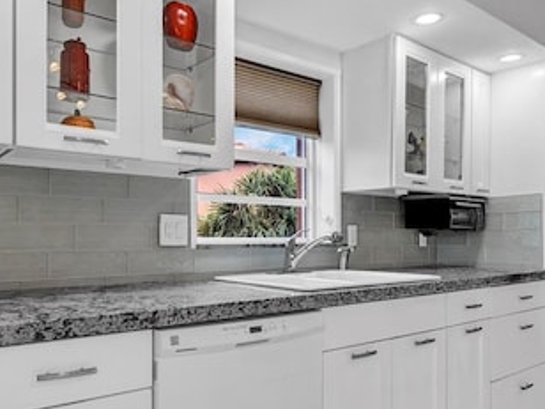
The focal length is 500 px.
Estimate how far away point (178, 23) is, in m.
1.80
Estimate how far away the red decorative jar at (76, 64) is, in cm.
158.0
